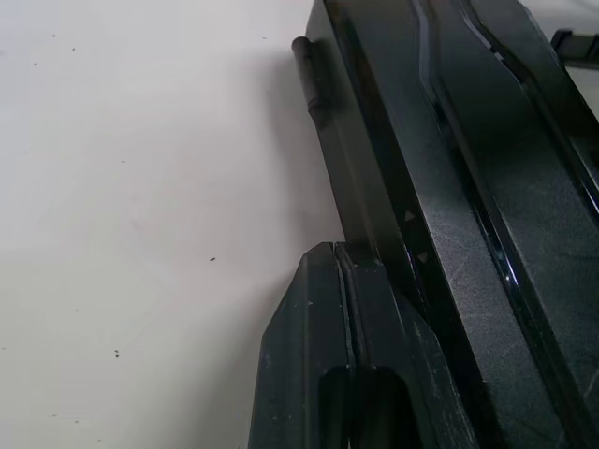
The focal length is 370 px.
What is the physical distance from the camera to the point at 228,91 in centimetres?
12.6

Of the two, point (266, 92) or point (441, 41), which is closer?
point (441, 41)

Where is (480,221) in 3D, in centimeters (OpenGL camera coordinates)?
(3.8, 0.1, -7.8)

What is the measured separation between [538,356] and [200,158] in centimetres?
9.8

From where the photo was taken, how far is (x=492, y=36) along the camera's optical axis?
0.108 meters

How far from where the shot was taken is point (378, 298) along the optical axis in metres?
0.066

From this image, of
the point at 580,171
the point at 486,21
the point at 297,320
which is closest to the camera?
the point at 297,320

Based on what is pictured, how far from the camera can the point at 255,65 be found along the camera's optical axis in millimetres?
132

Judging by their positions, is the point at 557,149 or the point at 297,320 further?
the point at 557,149

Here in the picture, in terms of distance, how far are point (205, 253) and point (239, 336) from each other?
0.080 ft

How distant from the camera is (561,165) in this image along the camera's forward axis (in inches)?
3.49

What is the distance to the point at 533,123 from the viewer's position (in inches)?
3.72

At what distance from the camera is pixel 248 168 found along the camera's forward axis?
0.114 meters

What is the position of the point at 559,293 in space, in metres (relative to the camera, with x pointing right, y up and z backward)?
(0.051, -0.013, -0.072)

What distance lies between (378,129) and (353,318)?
0.153 ft

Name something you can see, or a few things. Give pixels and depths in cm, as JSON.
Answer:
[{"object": "lid", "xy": [487, 158], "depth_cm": 8.6}]

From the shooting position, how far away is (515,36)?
0.110 m
